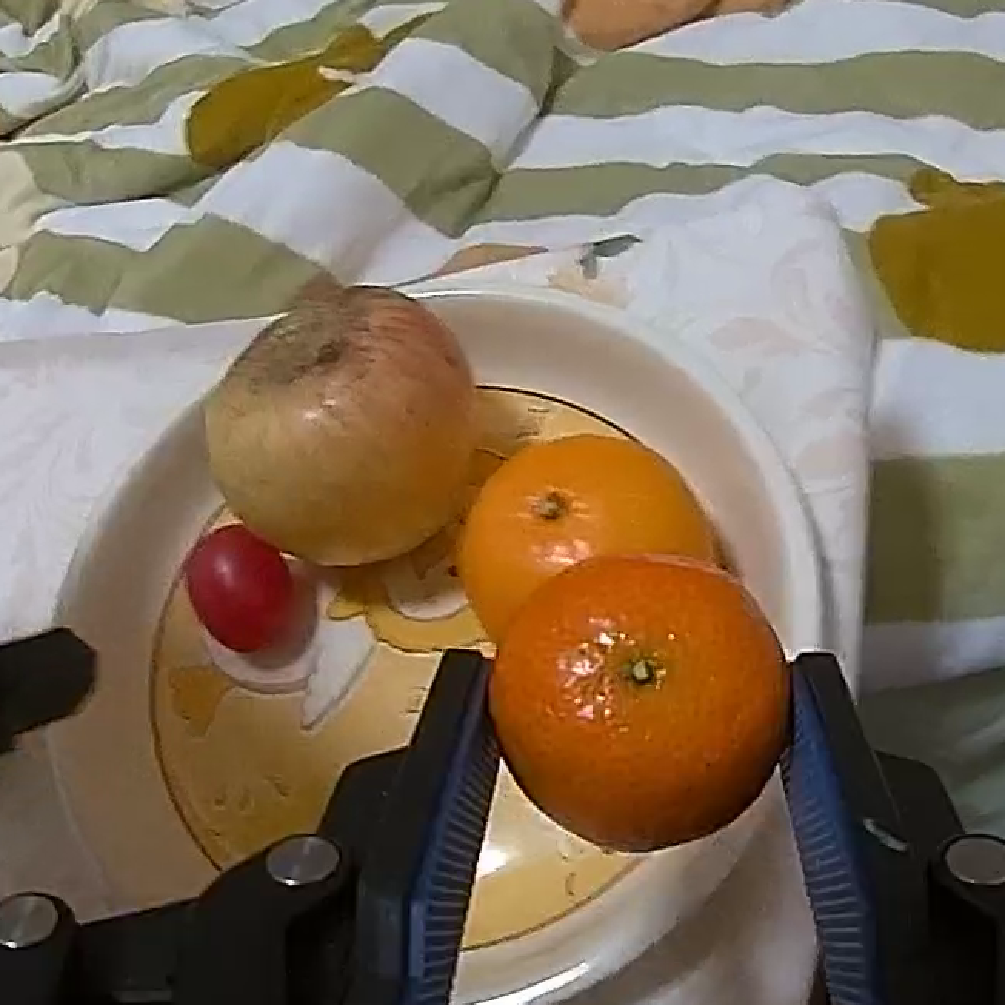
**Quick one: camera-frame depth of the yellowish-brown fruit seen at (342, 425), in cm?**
20.7 centimetres.

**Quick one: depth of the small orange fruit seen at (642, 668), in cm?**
10.1 centimetres.

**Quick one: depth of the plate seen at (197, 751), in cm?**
22.6 centimetres.

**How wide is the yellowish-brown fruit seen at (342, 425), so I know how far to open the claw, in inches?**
2.7 inches.

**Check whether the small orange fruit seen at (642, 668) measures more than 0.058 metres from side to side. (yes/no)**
No.

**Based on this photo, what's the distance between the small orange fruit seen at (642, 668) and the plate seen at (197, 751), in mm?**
181 millimetres.

